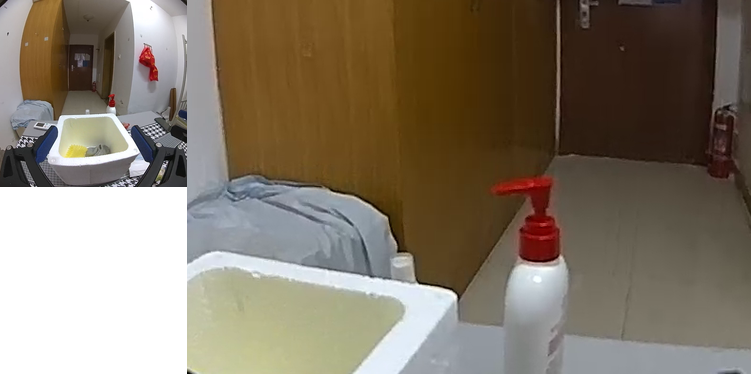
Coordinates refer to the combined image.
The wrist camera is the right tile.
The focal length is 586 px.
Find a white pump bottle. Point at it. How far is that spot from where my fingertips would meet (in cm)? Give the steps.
Where the fingertips would meet: at (457, 368), depth ≈ 12.9 cm
White pump bottle: at (533, 341), depth ≈ 37.7 cm
Ahead = object depth - fingertip depth = 37.7 - 12.9 = 24.8 cm
Right of the fingertips ≈ 5.2 cm
Down from the fingertips ≈ 5.2 cm
Distance = √(ahead² + right² + down²) = √(24.8² + 5.2² + 5.2²) = 25.9 cm
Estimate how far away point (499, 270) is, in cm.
236.9
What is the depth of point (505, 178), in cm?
266.6
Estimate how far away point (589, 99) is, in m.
3.792
